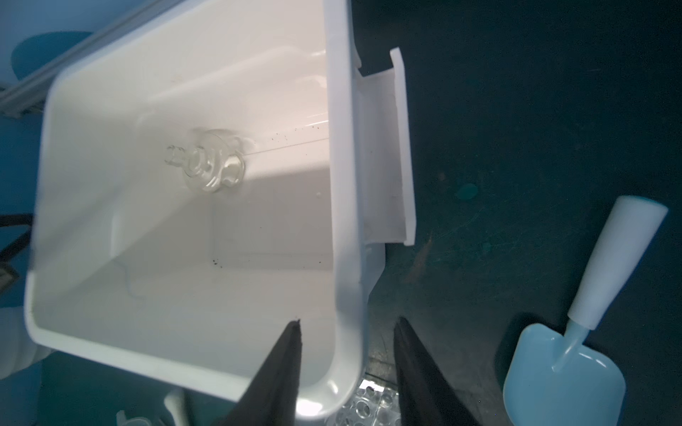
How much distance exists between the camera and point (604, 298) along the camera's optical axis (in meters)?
0.19

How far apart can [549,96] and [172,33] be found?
334mm

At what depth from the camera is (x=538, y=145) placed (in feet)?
0.74

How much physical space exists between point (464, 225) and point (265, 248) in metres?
0.25

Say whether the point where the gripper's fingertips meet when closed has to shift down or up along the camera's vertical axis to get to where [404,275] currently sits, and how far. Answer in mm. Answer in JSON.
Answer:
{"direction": "down", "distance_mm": 32}

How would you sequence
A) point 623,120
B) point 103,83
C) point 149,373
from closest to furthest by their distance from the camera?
point 149,373, point 623,120, point 103,83

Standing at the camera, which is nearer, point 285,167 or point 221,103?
point 221,103

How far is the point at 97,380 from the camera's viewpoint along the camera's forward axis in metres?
0.46

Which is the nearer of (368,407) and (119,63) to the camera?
(119,63)

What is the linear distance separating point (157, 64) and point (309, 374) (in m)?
0.27

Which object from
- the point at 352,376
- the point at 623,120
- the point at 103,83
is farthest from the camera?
the point at 103,83

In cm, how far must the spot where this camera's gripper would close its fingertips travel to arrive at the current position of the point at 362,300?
1.5

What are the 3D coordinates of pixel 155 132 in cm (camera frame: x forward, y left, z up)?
(28.9, 22.8, 7.0)

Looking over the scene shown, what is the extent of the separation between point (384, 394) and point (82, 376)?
618 mm

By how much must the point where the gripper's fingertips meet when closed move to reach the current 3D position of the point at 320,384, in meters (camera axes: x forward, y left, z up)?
(0.014, 0.009, -0.030)

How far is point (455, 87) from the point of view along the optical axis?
0.26 meters

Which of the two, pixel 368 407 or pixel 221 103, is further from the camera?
pixel 221 103

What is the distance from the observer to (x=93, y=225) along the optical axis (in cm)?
25.0

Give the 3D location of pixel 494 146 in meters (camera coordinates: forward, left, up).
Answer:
(0.240, -0.151, 0.046)

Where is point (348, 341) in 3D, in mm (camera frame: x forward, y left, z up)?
(105, -2, -60)

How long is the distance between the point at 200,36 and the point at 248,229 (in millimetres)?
228

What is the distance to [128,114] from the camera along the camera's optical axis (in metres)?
0.27

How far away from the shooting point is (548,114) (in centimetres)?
22.6

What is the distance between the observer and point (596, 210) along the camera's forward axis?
0.680 ft

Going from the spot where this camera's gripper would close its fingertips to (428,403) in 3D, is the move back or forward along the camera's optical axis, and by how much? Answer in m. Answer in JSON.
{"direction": "back", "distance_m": 0.035}

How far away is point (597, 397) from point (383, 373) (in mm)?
177

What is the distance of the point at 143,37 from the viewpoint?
190 millimetres
